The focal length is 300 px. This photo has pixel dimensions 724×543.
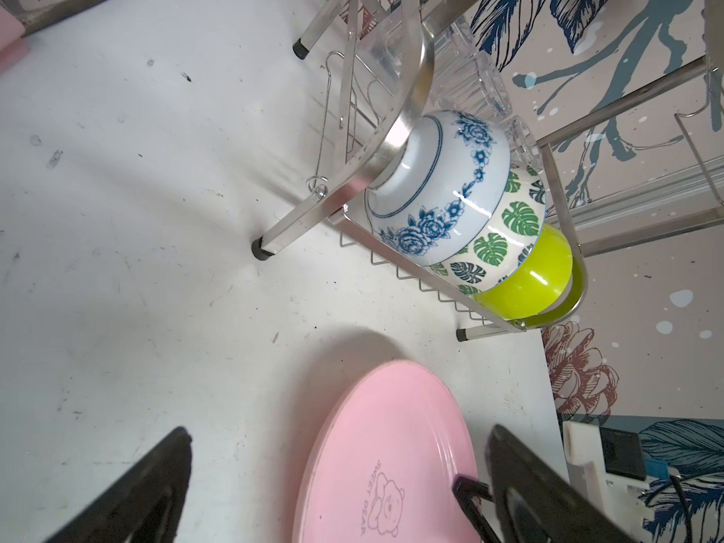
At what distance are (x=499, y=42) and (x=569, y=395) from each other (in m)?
0.676

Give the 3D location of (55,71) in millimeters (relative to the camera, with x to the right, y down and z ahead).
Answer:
(-172, -105, 154)

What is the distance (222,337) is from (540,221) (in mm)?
237

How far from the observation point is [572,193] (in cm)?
77.0

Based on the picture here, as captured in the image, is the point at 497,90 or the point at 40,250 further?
the point at 497,90

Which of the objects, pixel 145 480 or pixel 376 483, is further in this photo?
pixel 376 483

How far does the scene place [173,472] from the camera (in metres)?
0.081

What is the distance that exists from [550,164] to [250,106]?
37.5 centimetres

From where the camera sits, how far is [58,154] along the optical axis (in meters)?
0.148

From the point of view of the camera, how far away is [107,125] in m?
0.168

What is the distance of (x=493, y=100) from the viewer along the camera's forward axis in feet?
1.020

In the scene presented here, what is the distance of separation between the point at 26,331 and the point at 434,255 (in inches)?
8.92

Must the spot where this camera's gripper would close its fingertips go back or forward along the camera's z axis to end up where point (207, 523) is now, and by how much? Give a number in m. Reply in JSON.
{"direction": "forward", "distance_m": 0.067}

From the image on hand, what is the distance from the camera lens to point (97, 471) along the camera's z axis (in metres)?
0.134

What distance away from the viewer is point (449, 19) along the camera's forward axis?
155 millimetres

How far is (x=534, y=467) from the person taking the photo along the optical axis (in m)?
0.079

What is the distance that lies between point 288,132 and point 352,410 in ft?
0.766

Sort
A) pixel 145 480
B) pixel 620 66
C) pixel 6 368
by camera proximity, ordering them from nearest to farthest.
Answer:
pixel 145 480 → pixel 6 368 → pixel 620 66

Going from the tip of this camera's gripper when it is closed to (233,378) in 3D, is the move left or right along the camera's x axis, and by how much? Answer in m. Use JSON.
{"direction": "left", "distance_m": 0.074}

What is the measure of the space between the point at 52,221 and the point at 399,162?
0.642 ft

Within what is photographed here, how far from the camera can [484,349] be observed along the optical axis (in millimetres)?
484

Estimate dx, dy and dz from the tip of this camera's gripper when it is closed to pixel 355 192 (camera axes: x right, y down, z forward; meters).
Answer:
(0.004, -0.089, 0.070)

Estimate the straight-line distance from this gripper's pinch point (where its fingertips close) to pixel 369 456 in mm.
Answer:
164

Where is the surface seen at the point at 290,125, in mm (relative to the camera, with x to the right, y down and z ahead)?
(-70, -131, 285)

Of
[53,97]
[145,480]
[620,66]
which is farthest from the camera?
[620,66]

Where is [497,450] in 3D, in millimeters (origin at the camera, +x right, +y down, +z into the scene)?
(38, 48, 92)

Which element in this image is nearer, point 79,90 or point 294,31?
point 79,90
